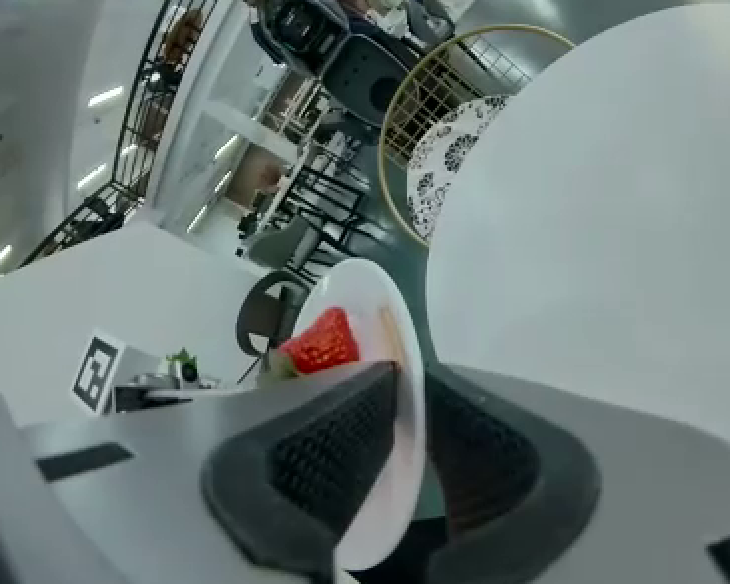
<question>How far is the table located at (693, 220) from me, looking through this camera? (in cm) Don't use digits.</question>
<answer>Fourteen centimetres</answer>
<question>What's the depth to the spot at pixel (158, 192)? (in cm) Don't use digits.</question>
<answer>Five hundred eight centimetres</answer>
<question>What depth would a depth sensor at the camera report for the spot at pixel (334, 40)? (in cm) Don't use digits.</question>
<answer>One hundred six centimetres</answer>
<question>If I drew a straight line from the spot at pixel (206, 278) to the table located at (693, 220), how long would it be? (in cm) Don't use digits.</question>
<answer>Three hundred ninety-five centimetres</answer>
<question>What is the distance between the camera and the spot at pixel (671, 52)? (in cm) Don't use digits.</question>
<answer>Fifteen centimetres</answer>
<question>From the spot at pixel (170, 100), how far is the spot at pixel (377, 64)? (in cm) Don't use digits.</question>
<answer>Five hundred four centimetres</answer>
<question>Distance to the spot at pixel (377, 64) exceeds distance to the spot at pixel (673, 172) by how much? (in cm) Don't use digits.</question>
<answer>Ninety-four centimetres</answer>
